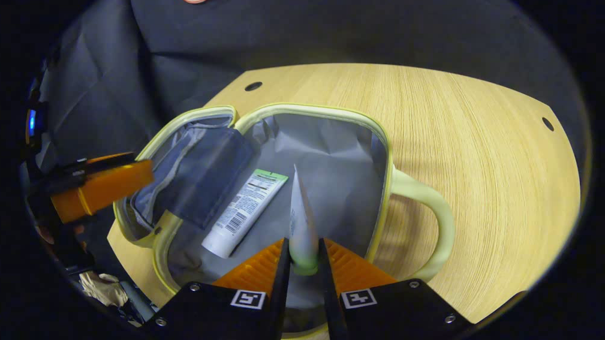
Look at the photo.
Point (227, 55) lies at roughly 53.6 cm from the camera.
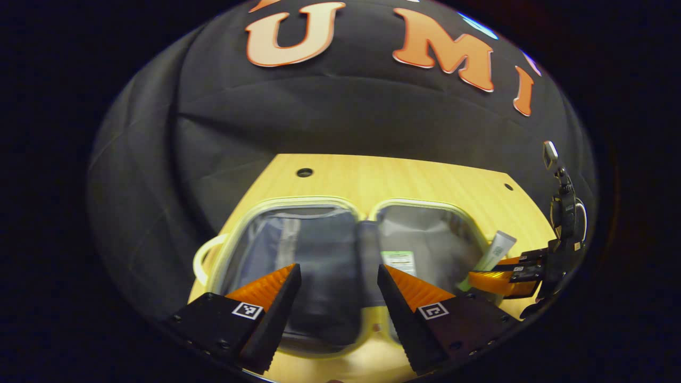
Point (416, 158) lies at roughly 58.1 cm from the camera.
